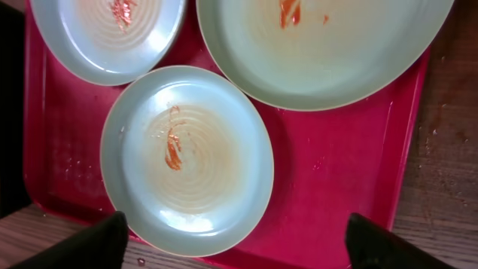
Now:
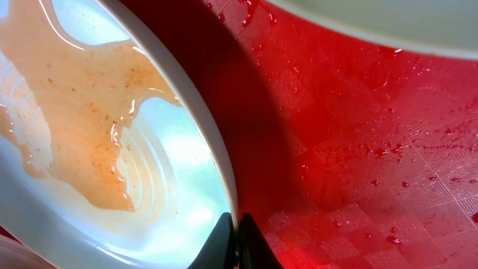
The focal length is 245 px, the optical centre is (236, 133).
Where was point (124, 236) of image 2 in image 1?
[166, 200]
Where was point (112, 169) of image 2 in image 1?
[175, 156]
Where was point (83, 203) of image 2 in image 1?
[148, 180]
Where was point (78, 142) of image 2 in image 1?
[162, 143]
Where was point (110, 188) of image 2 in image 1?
[169, 168]
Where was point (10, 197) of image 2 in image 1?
[104, 176]
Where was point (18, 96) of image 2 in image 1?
[140, 121]
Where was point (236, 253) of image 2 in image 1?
on the gripper
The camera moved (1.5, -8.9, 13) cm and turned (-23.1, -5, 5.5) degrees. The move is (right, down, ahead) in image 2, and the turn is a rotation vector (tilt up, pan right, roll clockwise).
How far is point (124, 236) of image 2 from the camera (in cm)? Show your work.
Match in image 1: (166, 200)
Lens distortion: small
Corrected for the turn = (166, 200) rotated by (23.1, 5, -5.5) degrees = (192, 104)
Disparity in y = 104 − 236 = -132 px
Pixels from centre = 104 − 133 = -29 px
Depth = (focal length × move down − pixels from centre × move ahead) / disparity = (245 × (-8.9) − (-29) × 13) / (-132) = (-2180.5 − (-377)) / (-132) = -1803.5 / (-132) = 13.7 cm
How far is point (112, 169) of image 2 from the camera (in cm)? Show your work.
Match in image 1: (175, 156)
Lens distortion: small
Corrected for the turn = (175, 156) rotated by (23.1, 5, -5.5) degrees = (193, 60)
Disparity in y = 60 − 169 = -109 px
Pixels from centre = 60 − 133 = -73 px
Depth = (focal length × move down − pixels from centre × move ahead) / disparity = (245 × (-8.9) − (-73) × 13) / (-109) = (-2180.5 − (-949)) / (-109) = -1231.5 / (-109) = 11.3 cm
